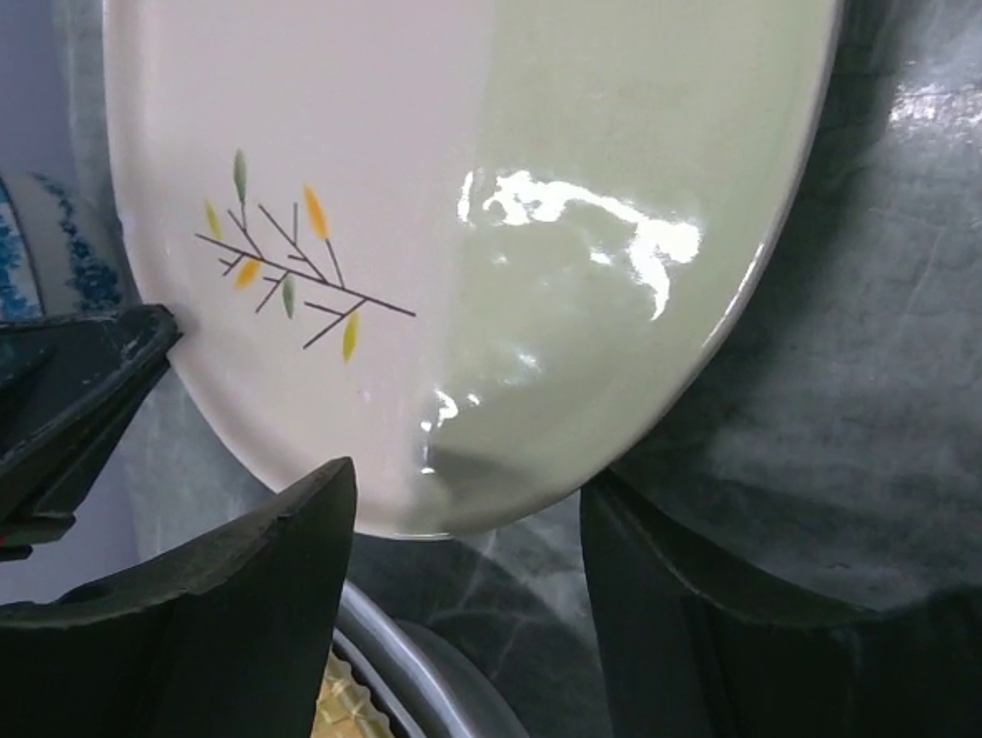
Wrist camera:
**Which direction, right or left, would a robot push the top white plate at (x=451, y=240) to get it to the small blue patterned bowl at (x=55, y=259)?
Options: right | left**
left

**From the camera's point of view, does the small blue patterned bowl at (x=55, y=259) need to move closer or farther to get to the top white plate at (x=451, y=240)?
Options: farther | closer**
closer

